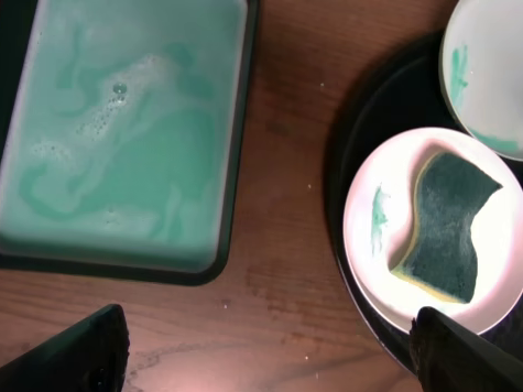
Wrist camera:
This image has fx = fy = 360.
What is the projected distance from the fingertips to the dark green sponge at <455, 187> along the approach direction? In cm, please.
Around 20.3cm to go.

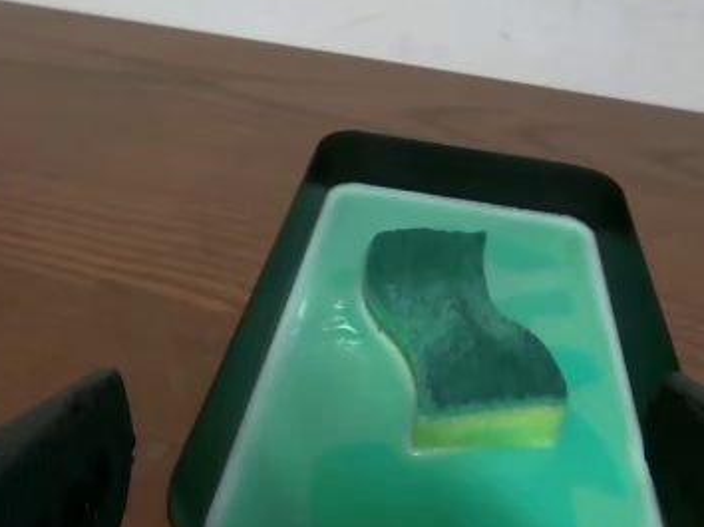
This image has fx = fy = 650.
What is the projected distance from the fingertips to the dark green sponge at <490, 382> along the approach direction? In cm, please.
Around 15.3cm to go.

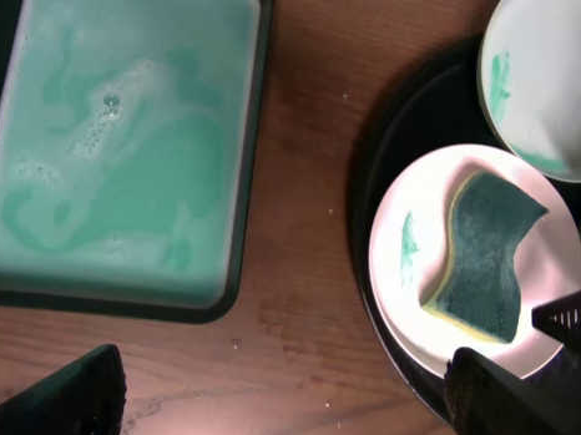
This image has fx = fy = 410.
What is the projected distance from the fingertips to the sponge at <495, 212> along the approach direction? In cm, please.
Around 20.3cm to go.

